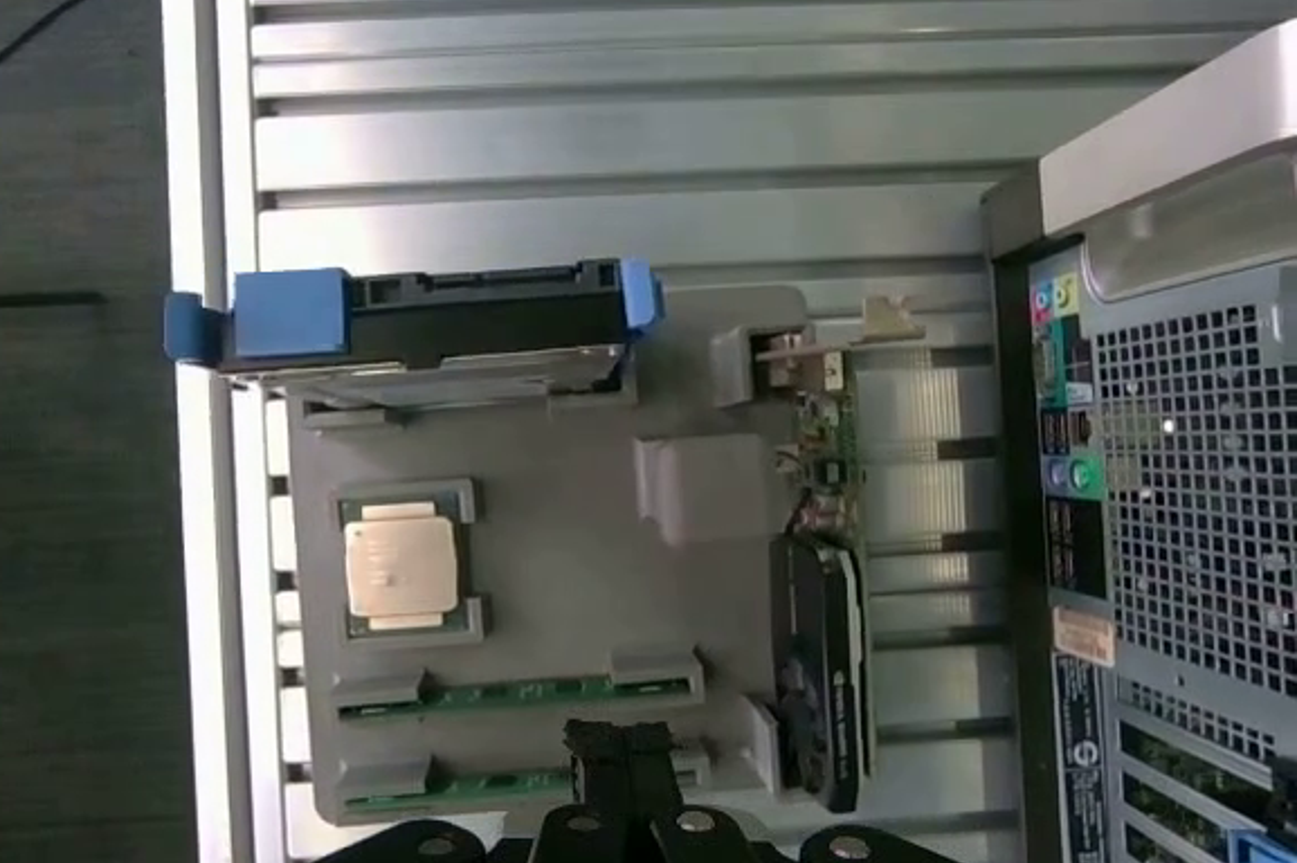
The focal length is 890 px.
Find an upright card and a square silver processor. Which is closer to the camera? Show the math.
Upright card: at (823, 661), depth ≈ 29.3 cm
Square silver processor: at (405, 560), depth ≈ 34.8 cm
Depths: 29.3 < 34.8
Answer: upright card
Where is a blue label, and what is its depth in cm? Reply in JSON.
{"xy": [291, 315], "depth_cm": 21.1}
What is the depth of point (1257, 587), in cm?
25.5
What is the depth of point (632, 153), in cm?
37.8
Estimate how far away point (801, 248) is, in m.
0.378
